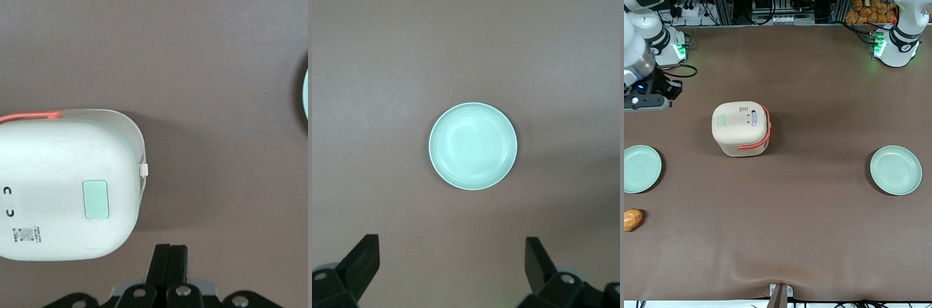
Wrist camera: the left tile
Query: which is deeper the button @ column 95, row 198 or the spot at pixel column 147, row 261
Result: spot at pixel column 147, row 261
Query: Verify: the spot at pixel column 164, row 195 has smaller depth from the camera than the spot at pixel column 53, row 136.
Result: No
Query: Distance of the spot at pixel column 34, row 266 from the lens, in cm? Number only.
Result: 61.3
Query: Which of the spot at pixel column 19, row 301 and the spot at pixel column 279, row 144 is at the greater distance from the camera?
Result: spot at pixel column 19, row 301
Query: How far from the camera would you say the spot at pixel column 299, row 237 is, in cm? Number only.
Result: 56.0
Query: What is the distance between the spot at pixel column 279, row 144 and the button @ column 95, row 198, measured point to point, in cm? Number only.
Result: 30.6
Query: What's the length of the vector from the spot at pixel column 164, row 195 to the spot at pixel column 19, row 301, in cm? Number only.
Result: 31.7
